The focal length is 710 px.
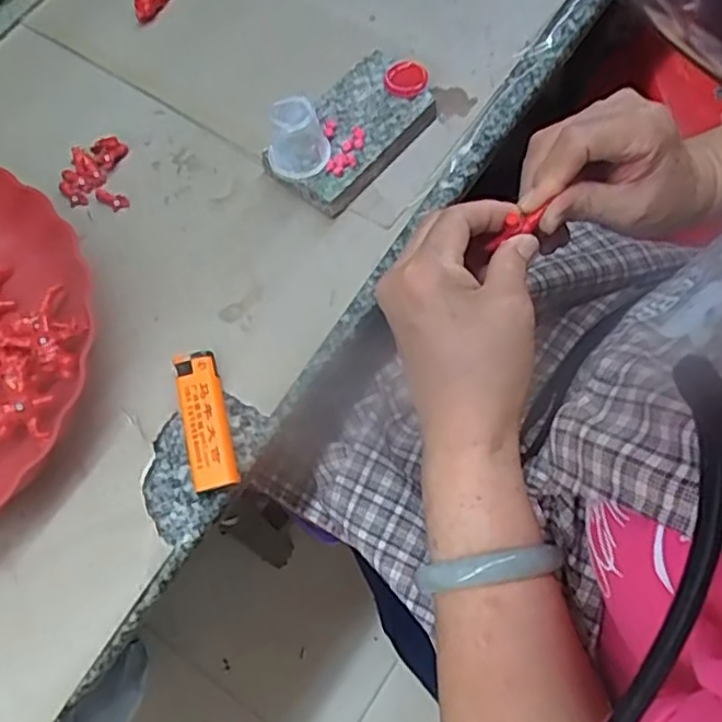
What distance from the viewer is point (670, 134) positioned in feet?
1.176

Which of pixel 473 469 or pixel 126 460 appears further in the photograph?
pixel 126 460

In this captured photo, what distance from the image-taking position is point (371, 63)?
473mm

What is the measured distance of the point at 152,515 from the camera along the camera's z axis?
0.381 m

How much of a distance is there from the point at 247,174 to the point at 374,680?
2.683 feet

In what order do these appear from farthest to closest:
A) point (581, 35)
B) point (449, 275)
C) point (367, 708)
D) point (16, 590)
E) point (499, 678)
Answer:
point (367, 708), point (581, 35), point (16, 590), point (449, 275), point (499, 678)

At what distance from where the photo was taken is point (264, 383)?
404 millimetres

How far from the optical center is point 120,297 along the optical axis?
1.407 feet

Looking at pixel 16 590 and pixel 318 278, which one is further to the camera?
pixel 318 278

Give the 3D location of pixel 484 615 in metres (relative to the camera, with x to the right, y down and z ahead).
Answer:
(0.051, 0.106, 0.294)

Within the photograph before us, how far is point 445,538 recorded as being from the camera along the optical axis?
31.3cm

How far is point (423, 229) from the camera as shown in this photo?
1.153 ft

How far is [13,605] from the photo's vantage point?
0.368 metres

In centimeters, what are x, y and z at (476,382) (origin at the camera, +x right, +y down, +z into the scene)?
(5.1, 0.9, 31.2)

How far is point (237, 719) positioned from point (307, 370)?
800mm

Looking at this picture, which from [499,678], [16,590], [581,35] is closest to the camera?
[499,678]

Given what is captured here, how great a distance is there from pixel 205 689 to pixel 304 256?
80.5cm

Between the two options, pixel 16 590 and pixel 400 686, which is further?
pixel 400 686

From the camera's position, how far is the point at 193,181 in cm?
46.2

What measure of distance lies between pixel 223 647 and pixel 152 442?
0.751 m

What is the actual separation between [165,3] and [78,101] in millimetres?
99

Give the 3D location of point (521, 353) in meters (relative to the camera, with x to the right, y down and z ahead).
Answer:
(0.073, -0.003, 0.323)

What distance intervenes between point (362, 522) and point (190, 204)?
0.753 ft
